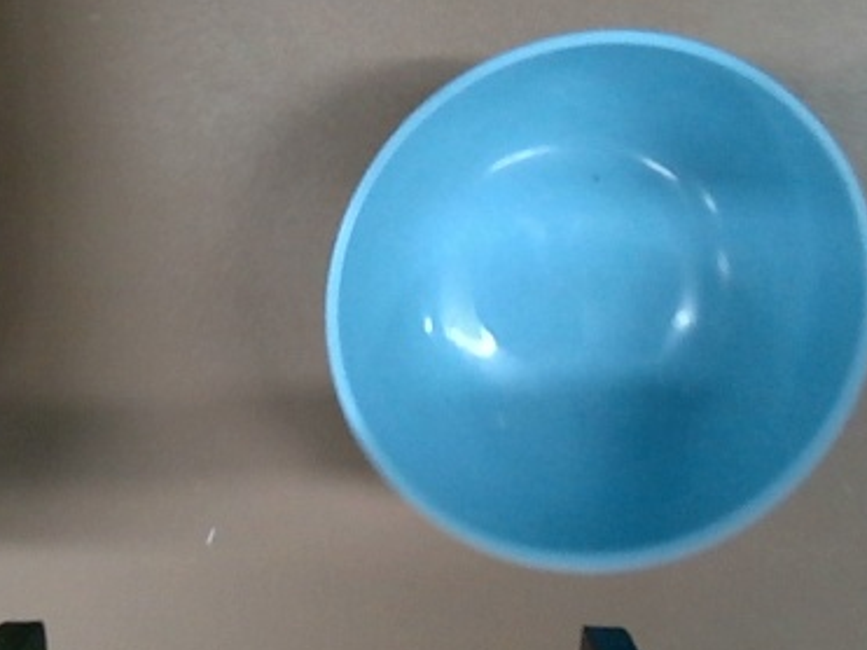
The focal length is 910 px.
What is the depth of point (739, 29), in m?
0.253
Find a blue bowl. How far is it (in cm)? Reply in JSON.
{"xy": [604, 293], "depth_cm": 26.1}
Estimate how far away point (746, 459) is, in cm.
24.0
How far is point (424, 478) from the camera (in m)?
0.233
